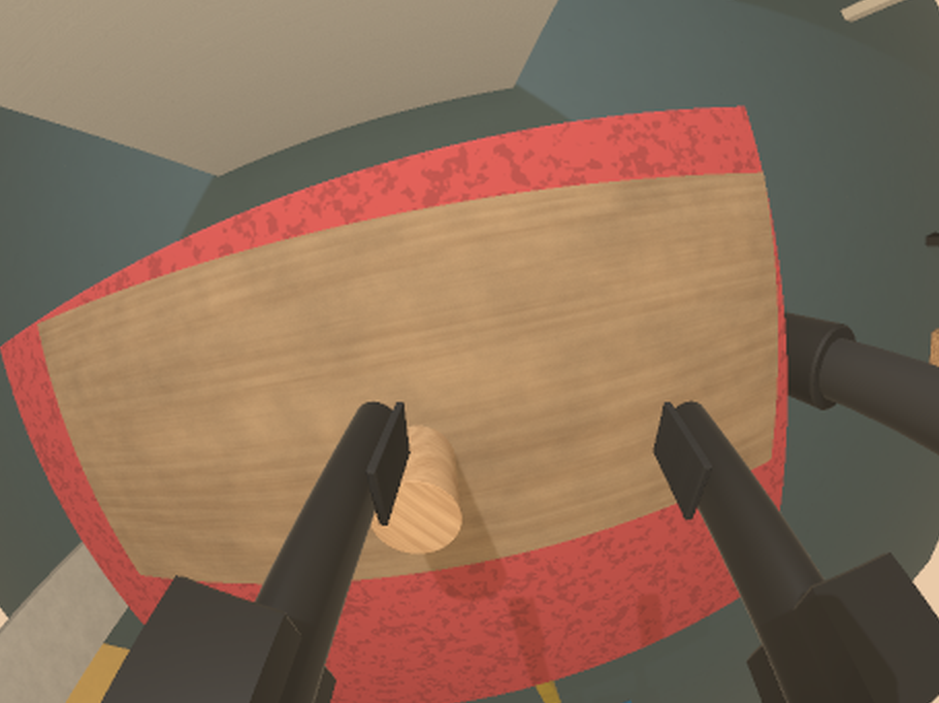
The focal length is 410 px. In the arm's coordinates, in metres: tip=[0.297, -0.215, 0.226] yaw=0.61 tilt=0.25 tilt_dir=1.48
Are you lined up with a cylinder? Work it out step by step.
Cylinder: at (424, 497)
Where the gripper would land: (481, 335)
Error right in the picture ≈ -0.039 m
Error up in the picture ≈ -0.074 m
Picture right, in the arm's axes = (cos(yaw), sin(yaw)) = (cos(0.61), sin(0.61)) = (0.820, 0.573)
Picture up, in the arm's axes = (-sin(yaw), cos(yaw)) = (-0.573, 0.820)
Move = error right × picture right + error up × picture up = -0.039 × (0.820, 0.573) + (-0.074) × (-0.573, 0.820) = (0.010, -0.083) m
Target = tip + move = (0.297, -0.215) + (0.010, -0.083) = (0.307, -0.298) m
Length of the move = √(0.010² + (-0.083)²) = 0.084 m
Lined up (within 0.02 m)? 0.084 ≥ 0.02, so no
